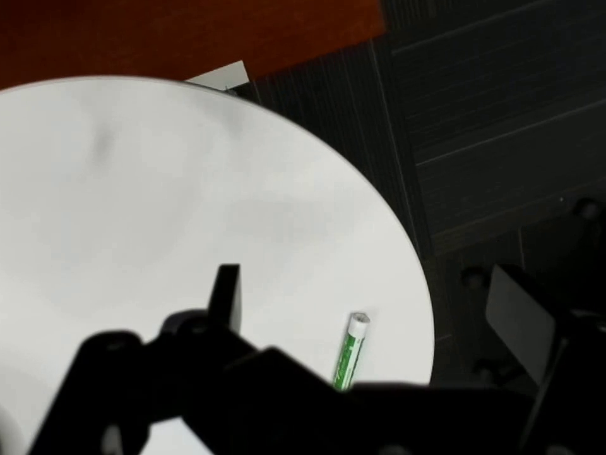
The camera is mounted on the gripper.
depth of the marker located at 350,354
The camera is separated from the marker located at 350,354 by 45.2 cm.
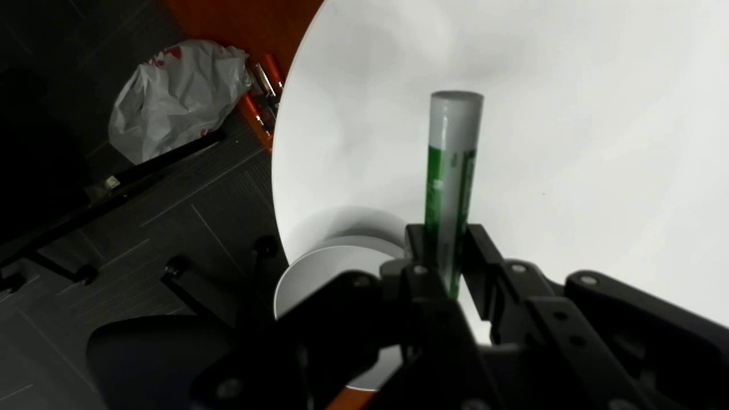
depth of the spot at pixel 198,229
The camera is separated from the spot at pixel 198,229 by 144.5 cm.
